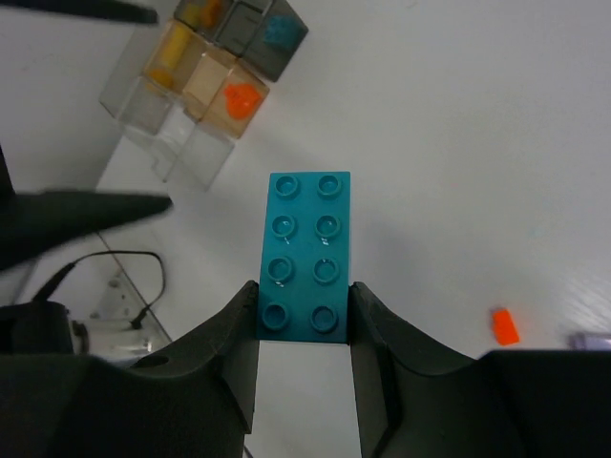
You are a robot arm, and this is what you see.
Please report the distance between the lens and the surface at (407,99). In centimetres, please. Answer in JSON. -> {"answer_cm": 35.6}
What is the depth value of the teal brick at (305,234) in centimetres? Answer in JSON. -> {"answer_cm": 13.6}
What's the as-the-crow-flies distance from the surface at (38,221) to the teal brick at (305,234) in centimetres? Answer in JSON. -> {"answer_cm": 10.5}
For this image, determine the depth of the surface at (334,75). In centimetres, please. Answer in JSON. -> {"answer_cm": 40.6}
